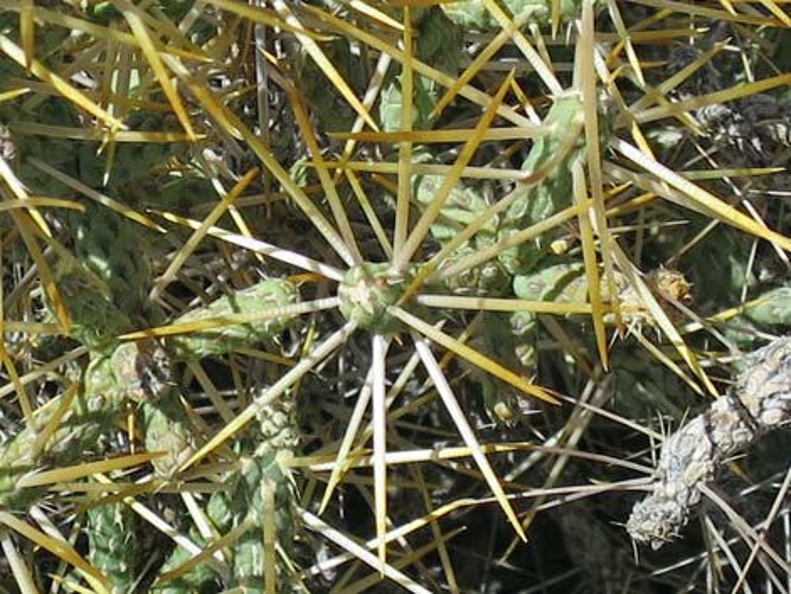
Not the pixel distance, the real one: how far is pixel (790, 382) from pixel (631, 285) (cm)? about 3.6 cm
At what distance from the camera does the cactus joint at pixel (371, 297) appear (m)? about 0.351 m
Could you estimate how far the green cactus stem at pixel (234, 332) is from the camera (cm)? about 36.8 cm
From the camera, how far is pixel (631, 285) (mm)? about 360 mm
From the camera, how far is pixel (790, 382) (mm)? about 373 mm
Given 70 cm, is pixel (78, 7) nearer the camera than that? yes
